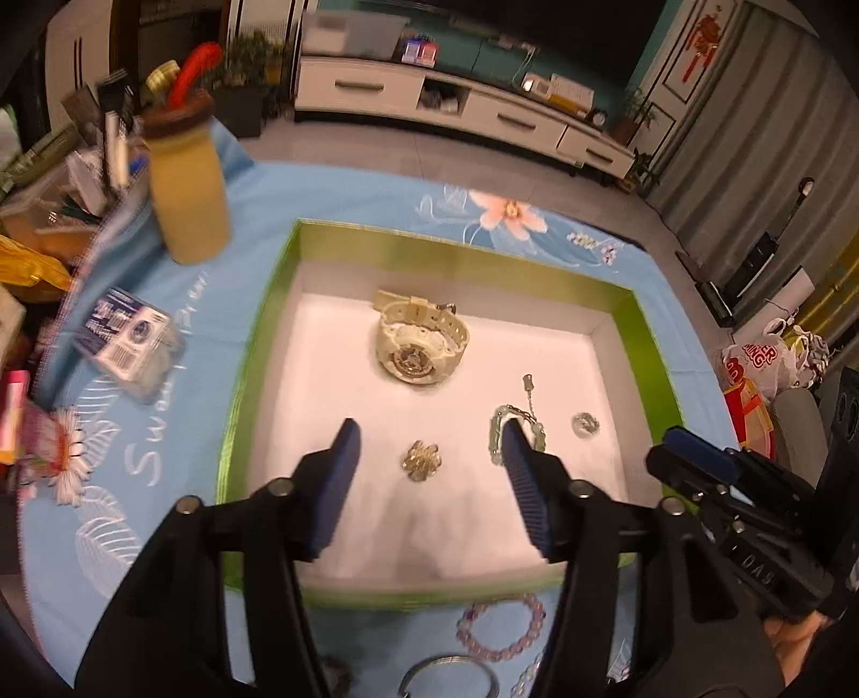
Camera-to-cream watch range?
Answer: 0.201m.
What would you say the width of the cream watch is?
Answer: 0.056m, roughly.
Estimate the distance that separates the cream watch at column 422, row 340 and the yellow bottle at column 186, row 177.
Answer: That's roughly 0.220m.
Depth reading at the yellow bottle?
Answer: It's about 0.177m away.
